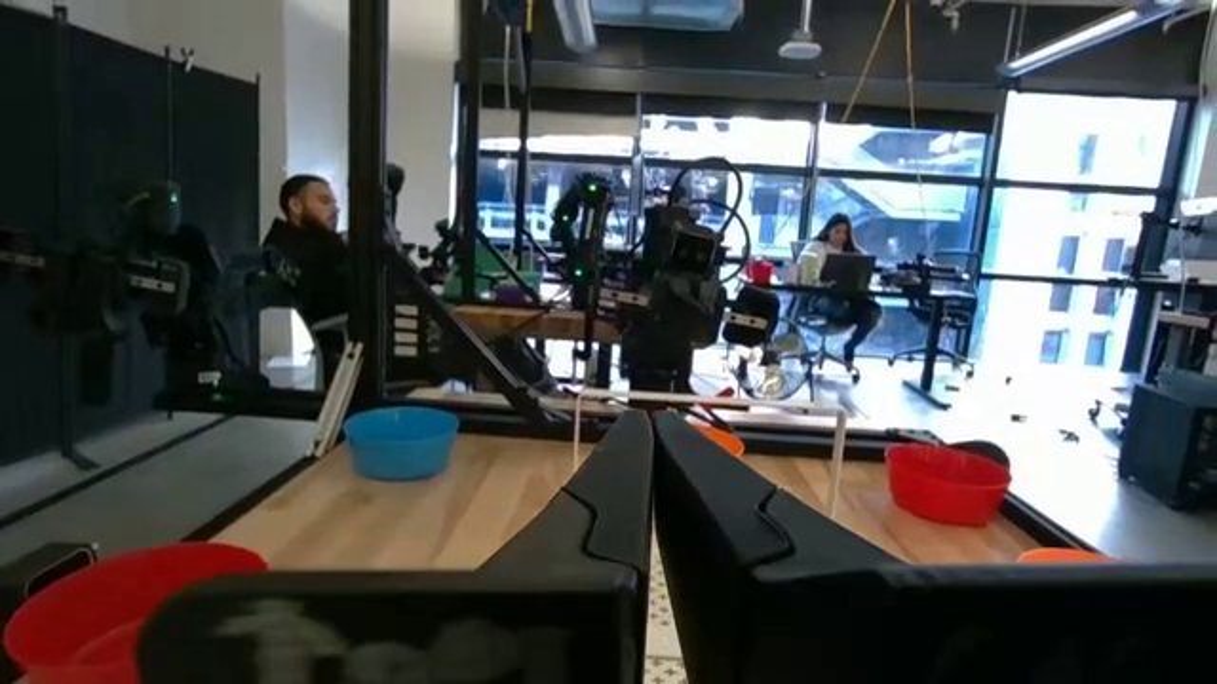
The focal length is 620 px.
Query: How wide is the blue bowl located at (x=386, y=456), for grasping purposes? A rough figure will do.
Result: 10 cm.
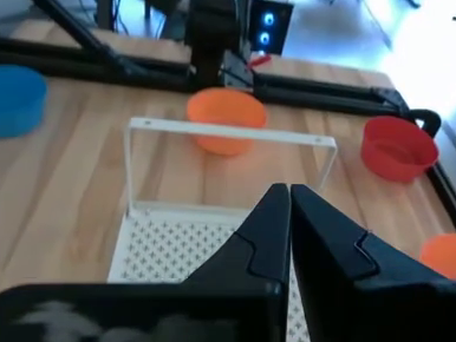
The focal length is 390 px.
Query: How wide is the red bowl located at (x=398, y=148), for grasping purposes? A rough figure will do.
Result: 12 cm.
